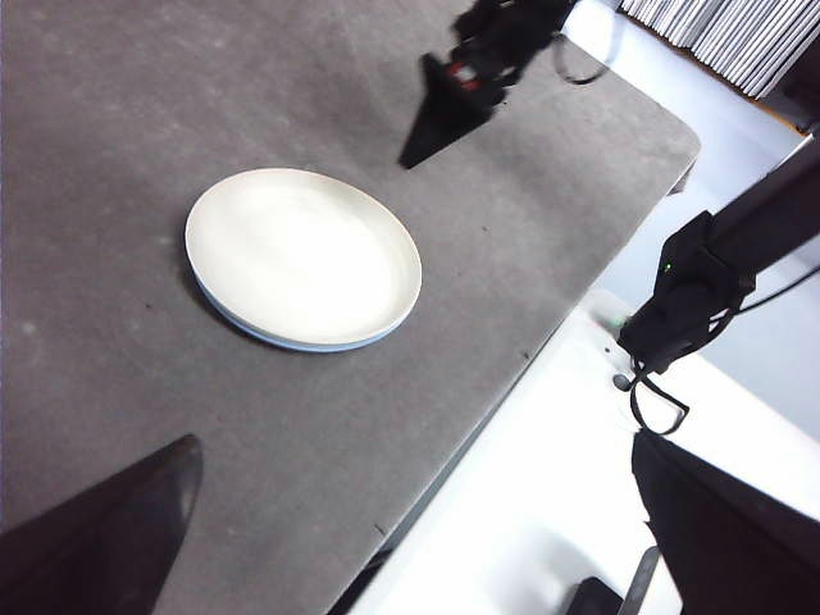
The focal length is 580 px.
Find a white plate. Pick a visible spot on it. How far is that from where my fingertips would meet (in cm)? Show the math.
Where the fingertips would meet: pixel (424, 448), depth ≈ 12.3 cm
White plate: pixel (303, 255), depth ≈ 53.4 cm
Forward = object depth - fingertip depth = 53.4 - 12.3 = 41.1 cm
Right of the fingertips ≈ -10.8 cm
Down from the fingertips ≈ -7.8 cm
Straight-line distance = √(forward² + right² + down²) = √(41.1² + (-10.8)² + (-7.8)²) = 43.2 cm
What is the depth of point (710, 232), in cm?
49.8
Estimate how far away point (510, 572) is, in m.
0.434
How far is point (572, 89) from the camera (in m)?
0.910
